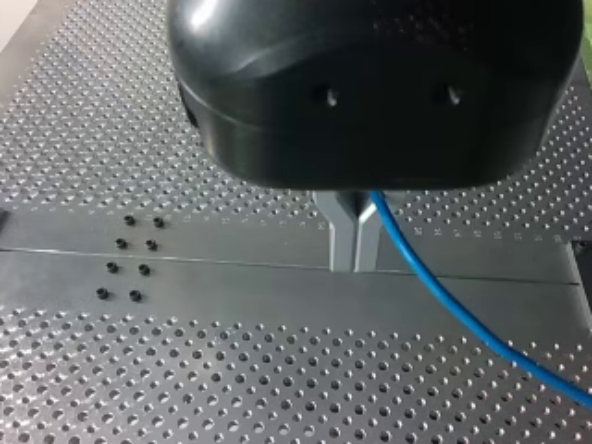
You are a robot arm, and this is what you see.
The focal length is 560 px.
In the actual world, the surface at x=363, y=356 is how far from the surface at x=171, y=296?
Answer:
Approximately 0.185 meters.
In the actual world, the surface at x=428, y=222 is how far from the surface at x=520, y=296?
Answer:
Approximately 0.117 meters.
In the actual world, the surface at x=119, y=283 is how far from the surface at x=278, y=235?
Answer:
Approximately 0.159 meters.
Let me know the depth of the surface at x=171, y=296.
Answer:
Approximately 0.523 meters.
